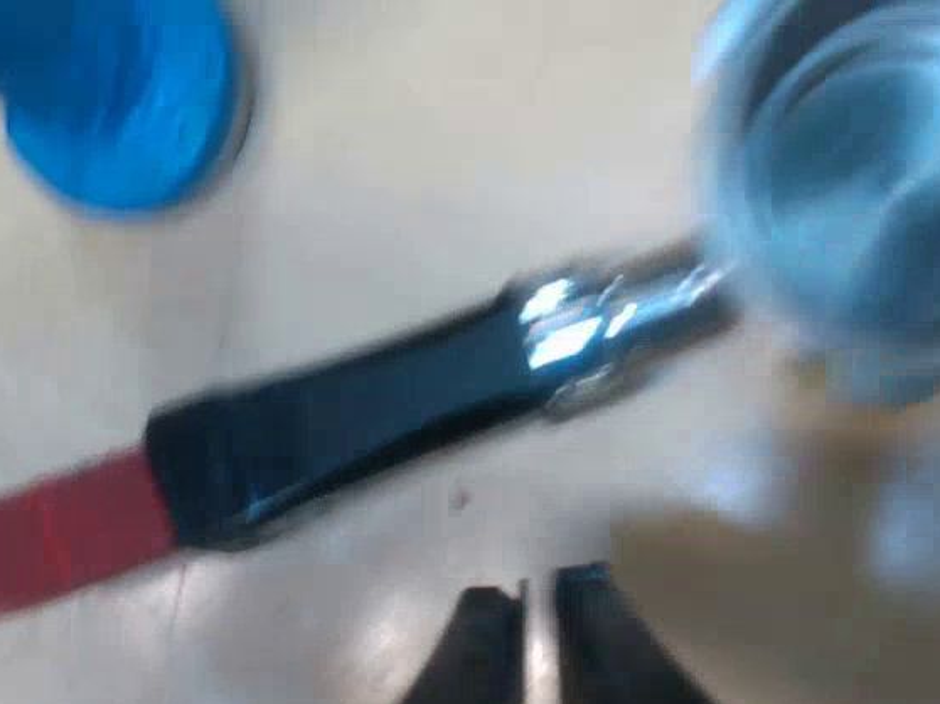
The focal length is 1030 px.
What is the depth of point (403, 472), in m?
0.20
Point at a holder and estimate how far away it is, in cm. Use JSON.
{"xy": [351, 420], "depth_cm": 17.4}
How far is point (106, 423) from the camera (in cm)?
21.3
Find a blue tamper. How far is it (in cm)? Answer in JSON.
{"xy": [115, 100], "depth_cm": 18.5}
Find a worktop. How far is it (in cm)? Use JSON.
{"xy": [469, 218], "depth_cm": 19.3}
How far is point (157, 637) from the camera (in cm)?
20.9
